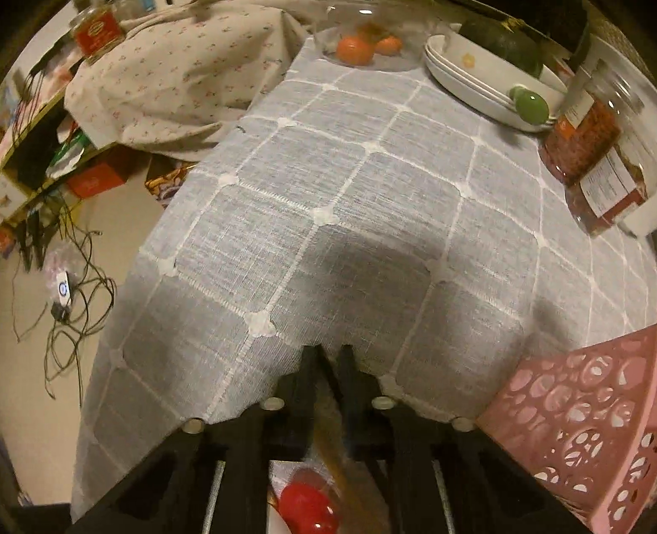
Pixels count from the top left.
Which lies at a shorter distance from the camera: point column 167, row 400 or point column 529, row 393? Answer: That would be point column 529, row 393.
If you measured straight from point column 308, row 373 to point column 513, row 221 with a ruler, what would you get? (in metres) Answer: I'd say 0.165 m.
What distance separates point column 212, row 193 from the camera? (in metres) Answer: Maybe 0.154 m.
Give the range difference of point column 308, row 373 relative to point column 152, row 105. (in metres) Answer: Around -0.210 m, I think.
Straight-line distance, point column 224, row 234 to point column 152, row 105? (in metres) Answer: Somewhere around 0.395 m.
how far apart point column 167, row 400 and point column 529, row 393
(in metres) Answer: They're about 0.183 m apart.
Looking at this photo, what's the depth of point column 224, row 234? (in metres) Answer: Around 0.142 m.
